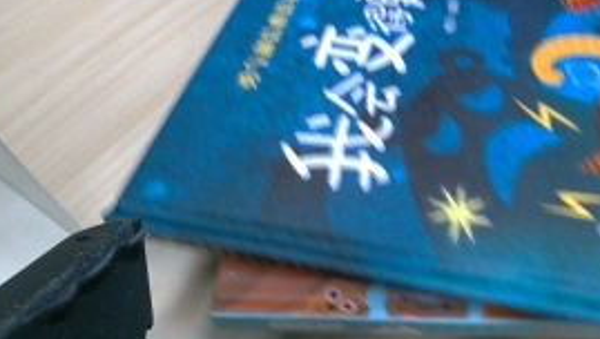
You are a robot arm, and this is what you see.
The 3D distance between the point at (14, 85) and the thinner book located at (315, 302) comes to 19.5 cm.
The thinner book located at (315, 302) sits 13.2 cm from the camera.
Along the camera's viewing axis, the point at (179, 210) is 14.9 cm out.
